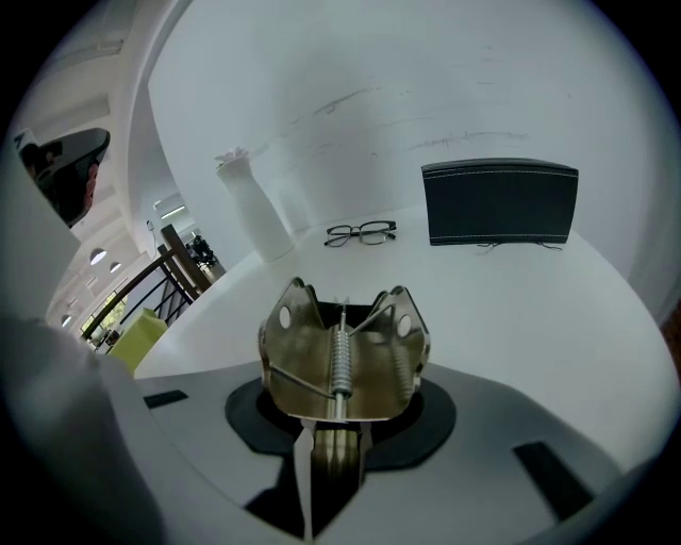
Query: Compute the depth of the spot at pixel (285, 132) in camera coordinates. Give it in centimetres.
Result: 33 centimetres
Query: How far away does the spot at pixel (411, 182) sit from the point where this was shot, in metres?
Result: 0.32 metres
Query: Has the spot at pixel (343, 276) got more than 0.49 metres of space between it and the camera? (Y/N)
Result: N
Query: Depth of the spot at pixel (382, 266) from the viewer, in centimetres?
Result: 20 centimetres
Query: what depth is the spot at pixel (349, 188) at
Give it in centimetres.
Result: 38 centimetres
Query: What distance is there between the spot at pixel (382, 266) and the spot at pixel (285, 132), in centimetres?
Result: 44 centimetres
